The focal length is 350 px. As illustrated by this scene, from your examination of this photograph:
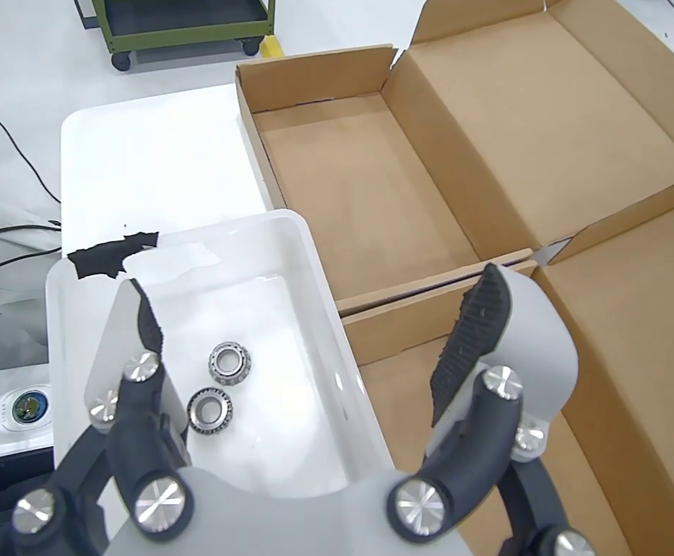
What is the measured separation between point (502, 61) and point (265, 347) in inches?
17.02

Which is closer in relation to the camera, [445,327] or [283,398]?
[283,398]

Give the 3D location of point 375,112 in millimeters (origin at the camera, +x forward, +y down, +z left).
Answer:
(462, -224, -50)

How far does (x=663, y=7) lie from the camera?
6.916 ft

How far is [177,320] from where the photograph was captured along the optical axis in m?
0.32

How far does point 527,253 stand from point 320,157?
0.25 metres

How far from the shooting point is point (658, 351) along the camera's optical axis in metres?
0.27

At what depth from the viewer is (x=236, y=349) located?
0.997 ft

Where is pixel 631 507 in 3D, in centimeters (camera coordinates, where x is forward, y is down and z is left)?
(28.2, 18.8, -24.3)

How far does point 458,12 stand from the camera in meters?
0.41

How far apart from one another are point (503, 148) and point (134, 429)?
40.7 centimetres

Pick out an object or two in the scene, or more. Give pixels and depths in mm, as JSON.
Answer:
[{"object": "bin", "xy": [320, 278], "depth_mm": 257}, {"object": "bearings", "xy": [231, 360], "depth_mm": 306}]

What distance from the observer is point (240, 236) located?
277mm

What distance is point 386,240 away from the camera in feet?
1.26

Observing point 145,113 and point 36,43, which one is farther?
point 36,43

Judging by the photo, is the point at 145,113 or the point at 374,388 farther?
the point at 145,113

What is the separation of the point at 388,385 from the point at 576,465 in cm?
18.0

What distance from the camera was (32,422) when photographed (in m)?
0.45
